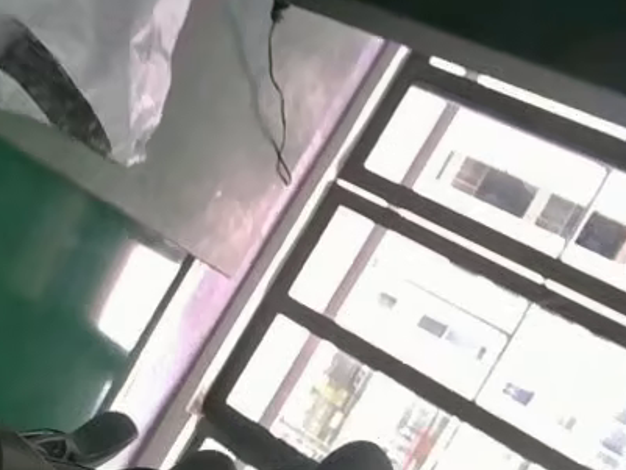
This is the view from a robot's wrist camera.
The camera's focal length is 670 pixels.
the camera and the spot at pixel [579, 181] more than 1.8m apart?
Yep
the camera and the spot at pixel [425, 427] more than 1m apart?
Yep
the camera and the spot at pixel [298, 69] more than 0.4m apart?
Yep
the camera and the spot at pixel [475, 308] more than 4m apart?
Nope
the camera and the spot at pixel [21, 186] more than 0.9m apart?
Nope
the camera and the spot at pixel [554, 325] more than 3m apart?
Nope
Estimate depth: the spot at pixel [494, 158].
Approximately 2.57m
